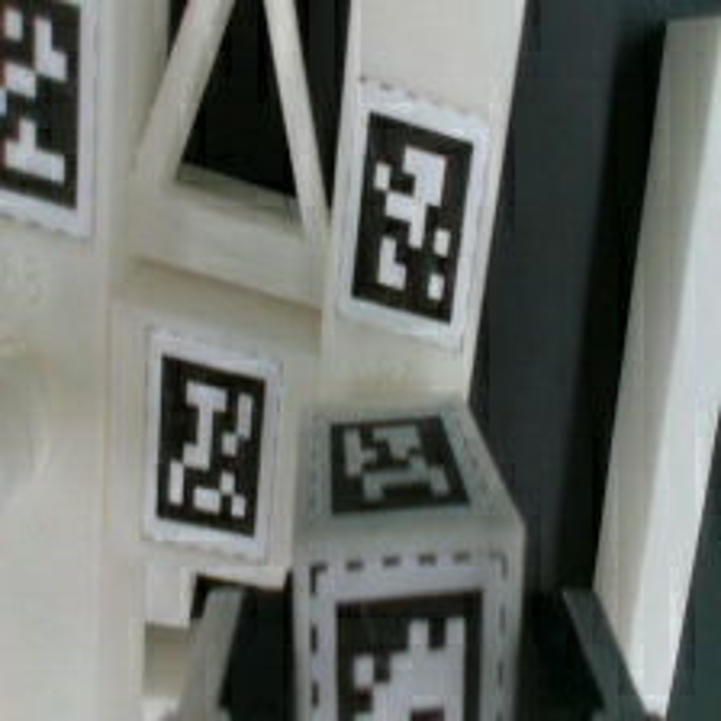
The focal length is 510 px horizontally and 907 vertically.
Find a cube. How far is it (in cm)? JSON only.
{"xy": [410, 564], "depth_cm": 6.6}
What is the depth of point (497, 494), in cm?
7.1
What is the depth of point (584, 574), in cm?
22.6
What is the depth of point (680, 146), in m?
0.179
